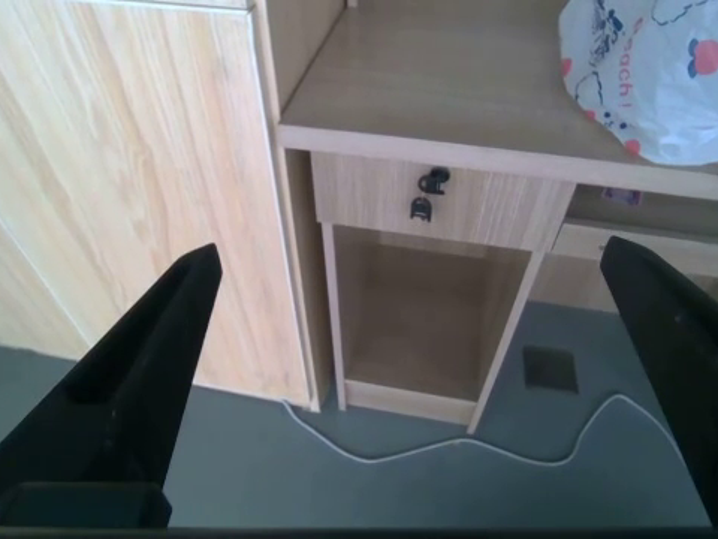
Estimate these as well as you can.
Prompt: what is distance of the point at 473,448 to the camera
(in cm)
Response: 92.7 centimetres

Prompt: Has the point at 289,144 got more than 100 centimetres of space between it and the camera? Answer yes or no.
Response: no

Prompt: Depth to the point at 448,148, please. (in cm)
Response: 47.9 centimetres

